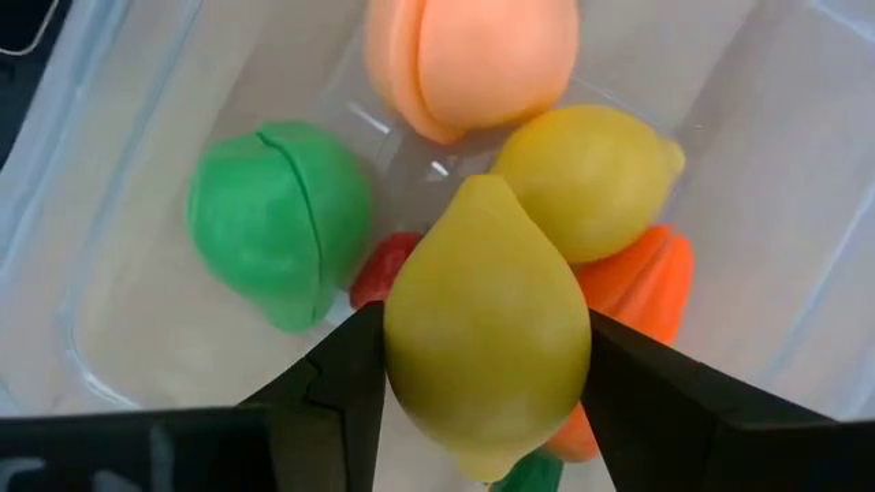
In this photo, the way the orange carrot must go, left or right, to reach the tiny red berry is left.
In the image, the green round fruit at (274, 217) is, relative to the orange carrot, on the left.
